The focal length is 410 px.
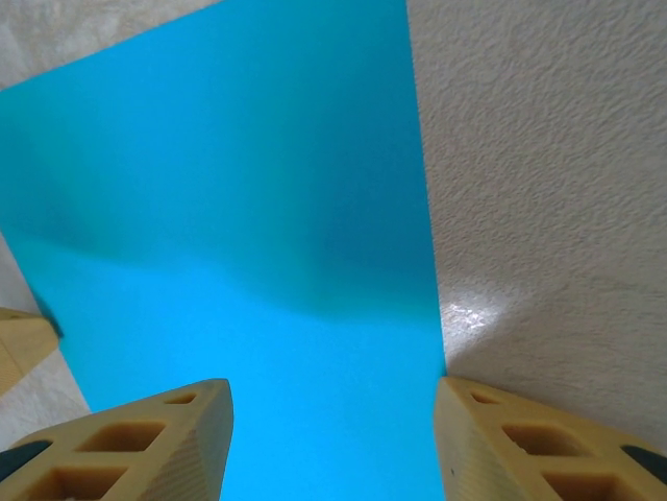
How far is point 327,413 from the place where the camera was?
0.385ft

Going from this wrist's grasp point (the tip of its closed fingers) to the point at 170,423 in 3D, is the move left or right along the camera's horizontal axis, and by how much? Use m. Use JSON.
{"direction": "left", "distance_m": 0.029}

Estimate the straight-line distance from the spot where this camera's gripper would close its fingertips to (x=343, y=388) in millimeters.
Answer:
16

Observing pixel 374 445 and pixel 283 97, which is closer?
pixel 283 97

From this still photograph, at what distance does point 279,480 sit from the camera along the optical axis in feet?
0.48

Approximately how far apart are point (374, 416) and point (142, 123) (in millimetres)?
98

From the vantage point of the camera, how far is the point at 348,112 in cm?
7.7

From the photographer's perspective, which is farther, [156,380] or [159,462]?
[156,380]

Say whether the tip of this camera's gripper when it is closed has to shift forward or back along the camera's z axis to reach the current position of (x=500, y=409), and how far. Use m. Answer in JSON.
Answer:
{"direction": "back", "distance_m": 0.019}

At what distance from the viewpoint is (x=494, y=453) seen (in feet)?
0.20

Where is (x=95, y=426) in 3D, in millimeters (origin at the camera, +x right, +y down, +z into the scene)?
(-40, 30, 69)

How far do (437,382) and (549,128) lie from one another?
5.8cm

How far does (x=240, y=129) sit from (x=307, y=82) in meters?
0.02

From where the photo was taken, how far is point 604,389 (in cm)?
7.4

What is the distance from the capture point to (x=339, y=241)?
9.0cm

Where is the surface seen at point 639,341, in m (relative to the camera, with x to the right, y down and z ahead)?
(0.051, 0.016, 0.068)

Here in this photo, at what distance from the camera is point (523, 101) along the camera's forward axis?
62 millimetres

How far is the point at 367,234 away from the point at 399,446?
0.06 metres

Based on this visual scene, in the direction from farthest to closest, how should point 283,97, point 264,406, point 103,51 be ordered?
point 264,406, point 103,51, point 283,97

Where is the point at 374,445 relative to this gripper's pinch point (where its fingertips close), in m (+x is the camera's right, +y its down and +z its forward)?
(0.011, 0.020, 0.019)

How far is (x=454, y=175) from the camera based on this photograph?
7.2 cm

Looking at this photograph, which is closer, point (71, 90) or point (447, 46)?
point (447, 46)

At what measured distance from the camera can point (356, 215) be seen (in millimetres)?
85

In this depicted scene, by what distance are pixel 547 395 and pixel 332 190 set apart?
0.06 m

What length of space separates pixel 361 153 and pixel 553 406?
0.205 ft

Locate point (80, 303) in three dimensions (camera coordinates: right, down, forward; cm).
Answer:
(-10.4, 2.3, 17.0)

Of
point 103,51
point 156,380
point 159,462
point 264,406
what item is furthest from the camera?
point 156,380
